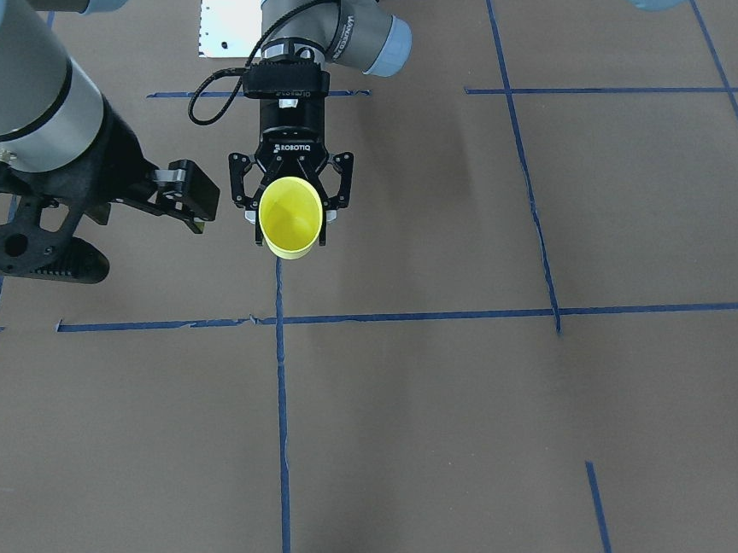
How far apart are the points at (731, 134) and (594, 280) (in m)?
0.403
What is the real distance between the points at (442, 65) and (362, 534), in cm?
76.3
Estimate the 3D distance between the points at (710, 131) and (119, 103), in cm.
100.1
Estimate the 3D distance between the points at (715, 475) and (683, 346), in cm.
17.4
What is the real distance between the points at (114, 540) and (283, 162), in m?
0.500
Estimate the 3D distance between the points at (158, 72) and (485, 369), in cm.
71.4
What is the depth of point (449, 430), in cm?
78.2
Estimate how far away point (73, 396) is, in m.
0.781
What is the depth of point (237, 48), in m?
1.014
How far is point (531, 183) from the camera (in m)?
0.951
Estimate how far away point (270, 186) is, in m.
0.647
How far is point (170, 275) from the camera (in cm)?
85.3
